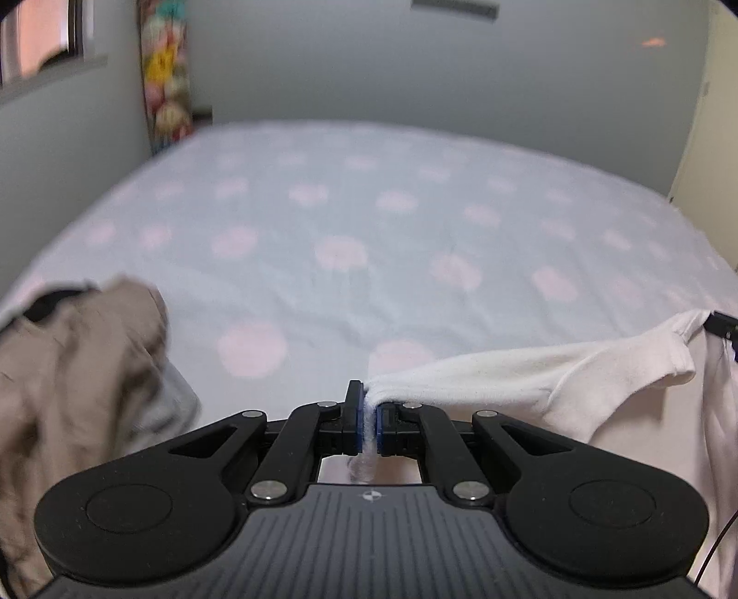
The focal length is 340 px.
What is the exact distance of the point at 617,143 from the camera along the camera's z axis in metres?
1.409

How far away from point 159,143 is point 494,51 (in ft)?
6.030

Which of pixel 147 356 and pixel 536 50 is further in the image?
pixel 536 50

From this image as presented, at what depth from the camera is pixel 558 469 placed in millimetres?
61

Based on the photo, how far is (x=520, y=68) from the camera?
4.211ft

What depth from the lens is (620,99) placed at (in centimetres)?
125.1

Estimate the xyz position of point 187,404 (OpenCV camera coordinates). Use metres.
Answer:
(-0.159, 0.084, 0.260)

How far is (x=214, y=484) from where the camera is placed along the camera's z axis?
58 mm

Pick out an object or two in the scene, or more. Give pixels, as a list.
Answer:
- white knit garment (576, 373)
- crumpled beige cloth garment (78, 392)

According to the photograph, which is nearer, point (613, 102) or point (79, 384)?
point (79, 384)

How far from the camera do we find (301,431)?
87 mm

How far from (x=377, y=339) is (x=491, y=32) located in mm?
1719

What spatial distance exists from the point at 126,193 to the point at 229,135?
0.416 m

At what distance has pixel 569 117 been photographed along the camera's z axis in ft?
4.534

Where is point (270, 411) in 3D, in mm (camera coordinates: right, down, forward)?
(-84, 86, 271)

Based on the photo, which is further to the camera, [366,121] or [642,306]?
[366,121]

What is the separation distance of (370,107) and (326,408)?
1729 millimetres

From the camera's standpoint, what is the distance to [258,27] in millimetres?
1243
